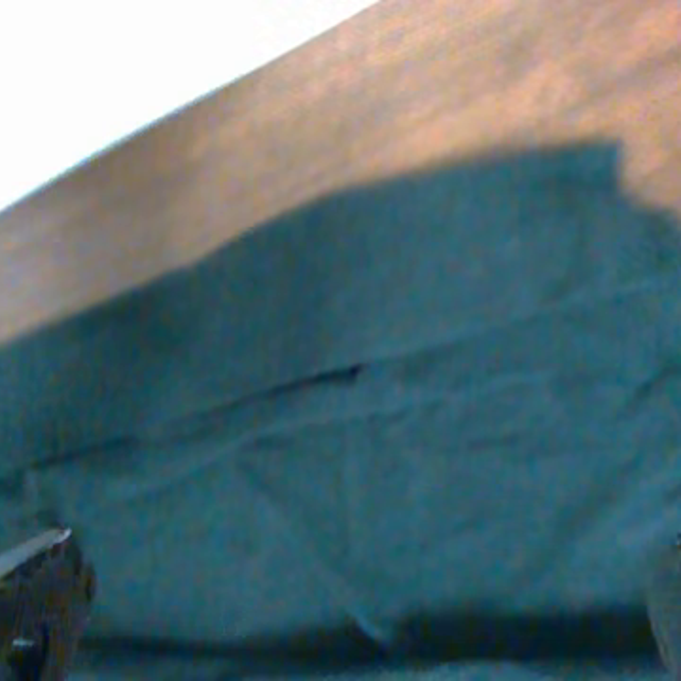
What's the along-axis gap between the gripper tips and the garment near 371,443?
16.9 cm in the pointing direction.
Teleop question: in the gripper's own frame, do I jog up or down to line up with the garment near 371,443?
It's down.
